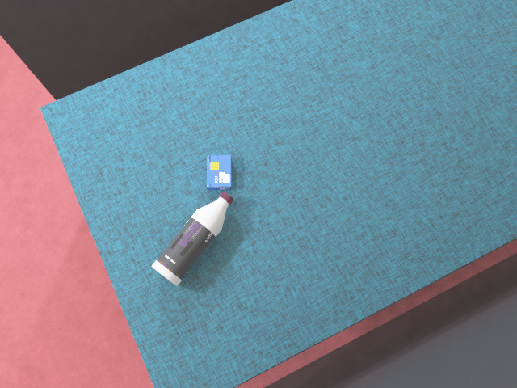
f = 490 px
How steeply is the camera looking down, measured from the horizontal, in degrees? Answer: 74
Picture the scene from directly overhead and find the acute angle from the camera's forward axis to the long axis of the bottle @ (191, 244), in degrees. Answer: 36
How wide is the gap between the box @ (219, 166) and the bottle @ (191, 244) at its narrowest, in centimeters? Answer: 1.6
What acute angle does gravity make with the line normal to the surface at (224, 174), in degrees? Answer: 0
